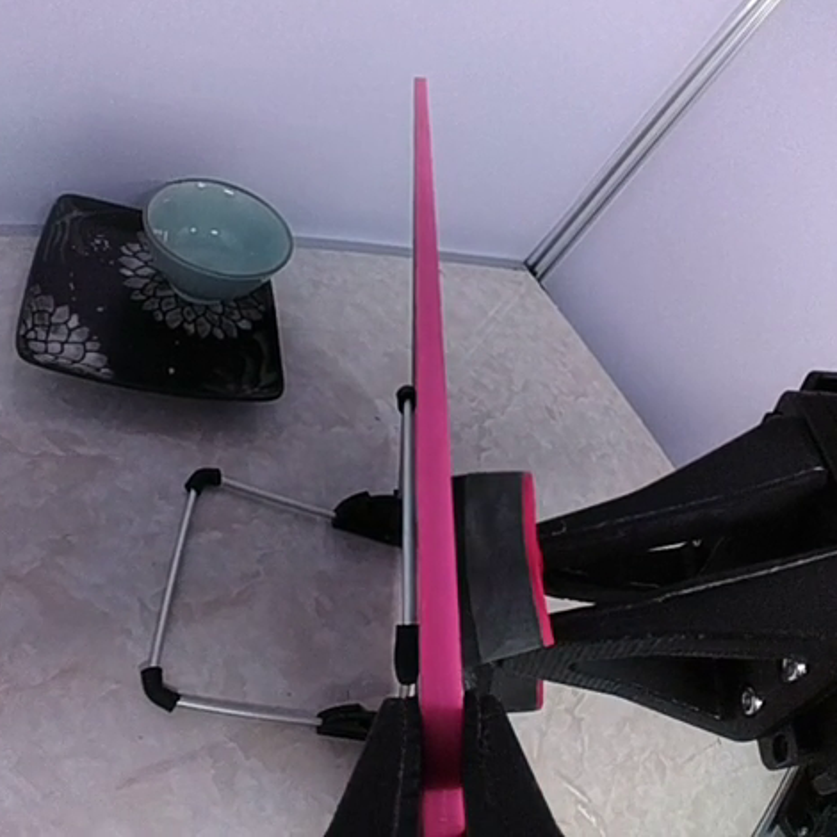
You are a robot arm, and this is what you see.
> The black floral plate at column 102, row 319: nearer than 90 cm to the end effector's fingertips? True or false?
True
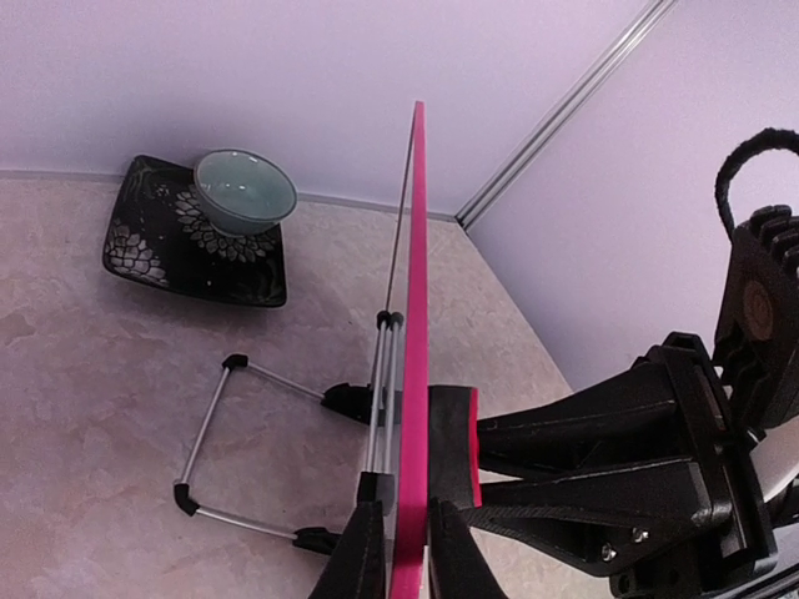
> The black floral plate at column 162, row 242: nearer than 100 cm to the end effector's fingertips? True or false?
True
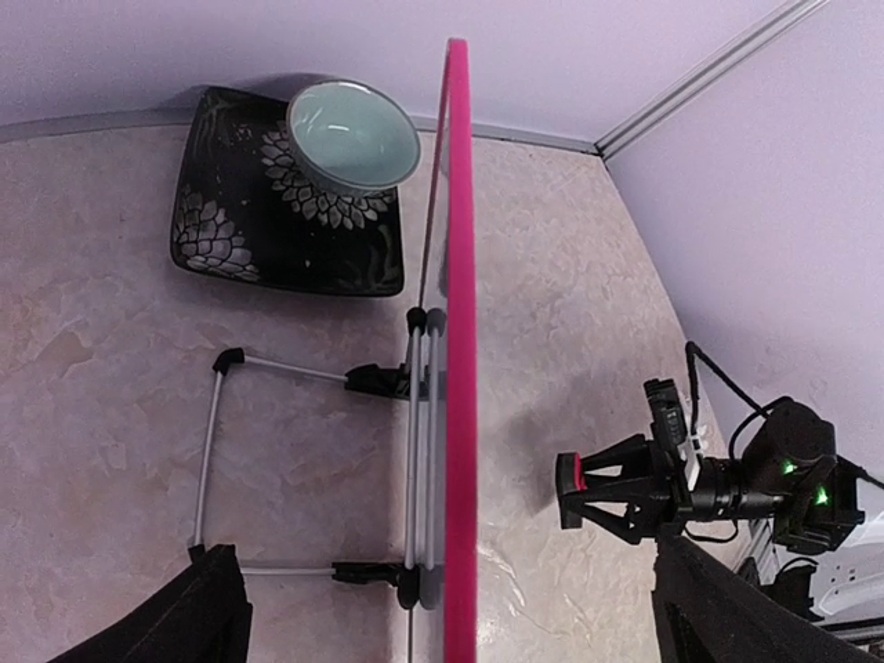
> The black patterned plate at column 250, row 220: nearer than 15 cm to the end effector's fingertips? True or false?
False
